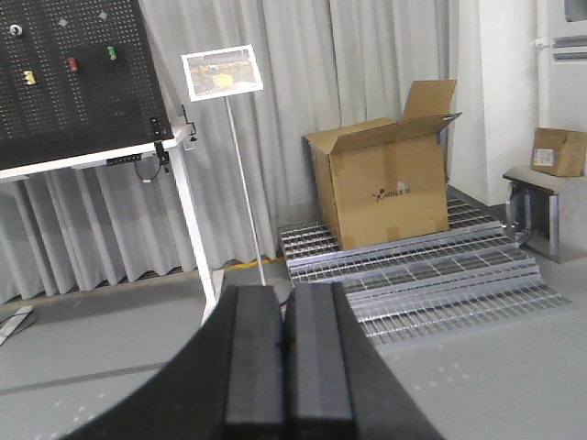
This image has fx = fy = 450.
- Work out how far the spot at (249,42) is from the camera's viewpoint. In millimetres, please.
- 2303 millimetres
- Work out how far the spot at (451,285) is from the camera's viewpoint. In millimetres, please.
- 1829 millimetres
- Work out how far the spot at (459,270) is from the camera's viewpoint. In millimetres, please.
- 1869 millimetres
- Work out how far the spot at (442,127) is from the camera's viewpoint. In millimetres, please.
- 1841 millimetres
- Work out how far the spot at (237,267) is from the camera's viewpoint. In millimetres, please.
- 2557 millimetres
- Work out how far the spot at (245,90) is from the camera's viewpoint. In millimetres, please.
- 1827 millimetres
